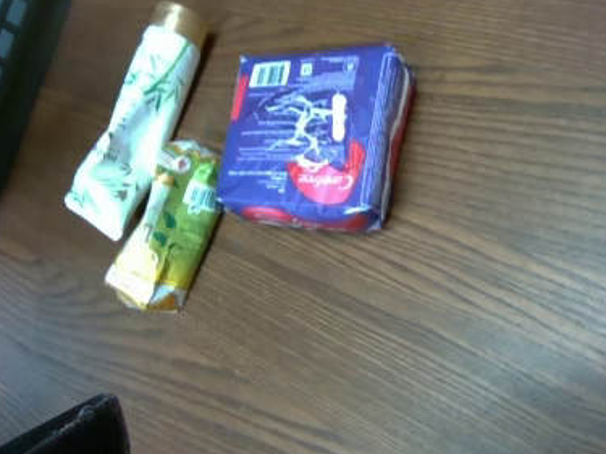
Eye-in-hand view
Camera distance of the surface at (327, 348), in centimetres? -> 37.8 cm
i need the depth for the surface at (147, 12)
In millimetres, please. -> 559 mm
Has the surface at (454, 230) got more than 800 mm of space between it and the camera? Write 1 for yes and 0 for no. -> 0
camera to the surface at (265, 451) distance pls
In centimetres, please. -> 38.5 cm
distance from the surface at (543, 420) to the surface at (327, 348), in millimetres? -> 153 mm
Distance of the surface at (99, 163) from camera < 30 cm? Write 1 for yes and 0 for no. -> 0
